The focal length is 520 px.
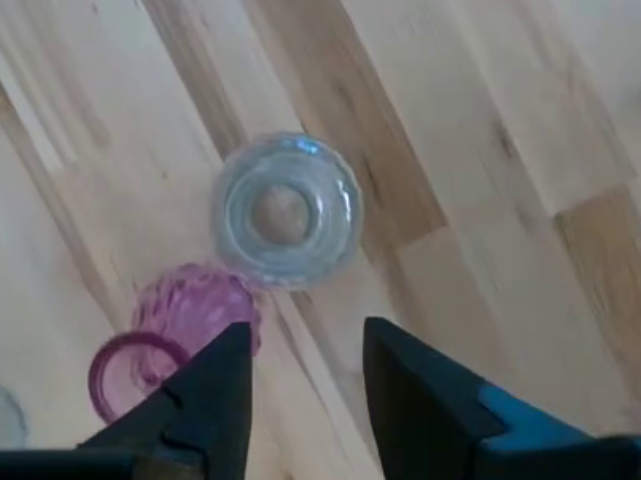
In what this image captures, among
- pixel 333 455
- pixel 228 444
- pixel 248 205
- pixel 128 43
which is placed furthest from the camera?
pixel 333 455

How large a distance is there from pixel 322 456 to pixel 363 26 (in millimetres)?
226

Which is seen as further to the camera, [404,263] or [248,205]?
[404,263]

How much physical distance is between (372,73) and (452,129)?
0.05 meters

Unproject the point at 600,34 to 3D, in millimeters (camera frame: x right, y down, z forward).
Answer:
(131, -97, 262)

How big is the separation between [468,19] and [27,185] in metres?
0.24

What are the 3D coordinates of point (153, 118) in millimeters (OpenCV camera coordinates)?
(-88, -64, 263)

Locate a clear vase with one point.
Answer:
[285,210]

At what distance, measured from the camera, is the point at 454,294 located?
0.27m

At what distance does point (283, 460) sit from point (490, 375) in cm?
11.9

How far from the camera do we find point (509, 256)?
272 millimetres

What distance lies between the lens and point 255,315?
0.24 metres

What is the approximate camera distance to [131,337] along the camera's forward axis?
163mm

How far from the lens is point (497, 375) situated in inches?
10.93

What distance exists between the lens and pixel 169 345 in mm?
165

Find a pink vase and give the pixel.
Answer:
(174, 332)

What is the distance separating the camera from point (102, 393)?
16.4 centimetres

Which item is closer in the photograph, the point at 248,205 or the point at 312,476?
the point at 248,205

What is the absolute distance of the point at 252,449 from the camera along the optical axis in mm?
281
